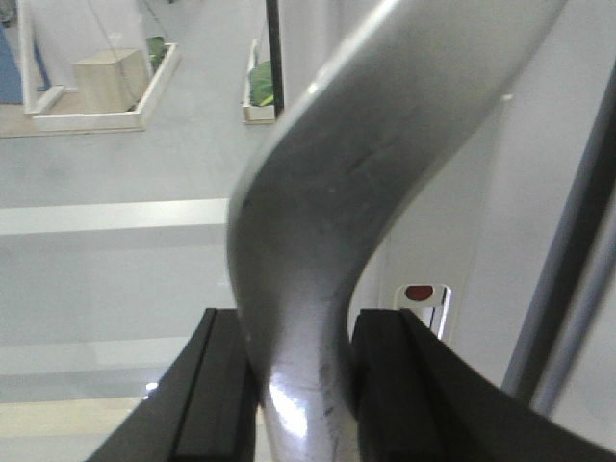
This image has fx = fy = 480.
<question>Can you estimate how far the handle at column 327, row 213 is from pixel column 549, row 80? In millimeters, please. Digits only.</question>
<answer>142</answer>
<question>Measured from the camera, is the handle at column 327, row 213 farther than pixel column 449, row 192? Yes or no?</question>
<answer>no</answer>
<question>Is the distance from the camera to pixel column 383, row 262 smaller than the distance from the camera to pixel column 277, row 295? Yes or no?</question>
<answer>no</answer>
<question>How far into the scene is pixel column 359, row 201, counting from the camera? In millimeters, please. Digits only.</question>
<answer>66</answer>
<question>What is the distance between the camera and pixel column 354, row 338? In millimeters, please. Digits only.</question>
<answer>92</answer>
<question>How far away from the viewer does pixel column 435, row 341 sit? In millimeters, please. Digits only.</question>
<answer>89</answer>
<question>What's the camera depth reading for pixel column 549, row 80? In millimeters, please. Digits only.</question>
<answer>171</answer>
